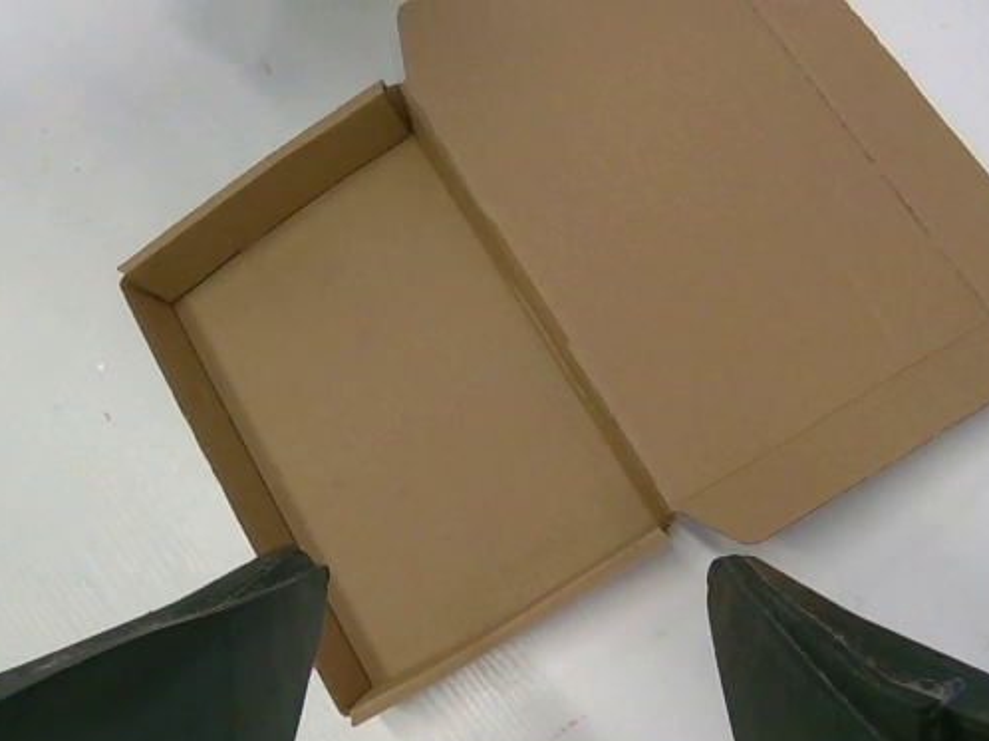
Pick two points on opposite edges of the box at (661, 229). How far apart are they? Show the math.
Actual size ~ 30.0 cm
Endpoints: (213, 466), (919, 93)
Apparent size = sqrt((919 - 213)**2 + (466 - 93)**2) = 798 px
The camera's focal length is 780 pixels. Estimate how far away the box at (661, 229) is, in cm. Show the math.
Depth = focal length * actual size / apparent size = 780 * 30.0 / 798 = 29.3 cm
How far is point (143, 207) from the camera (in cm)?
34.7
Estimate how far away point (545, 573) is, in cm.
29.6
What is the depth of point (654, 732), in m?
0.28
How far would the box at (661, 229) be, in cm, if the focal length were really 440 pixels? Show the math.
Depth = focal length * actual size / apparent size = 440 * 30.0 / 798 = 16.5 cm
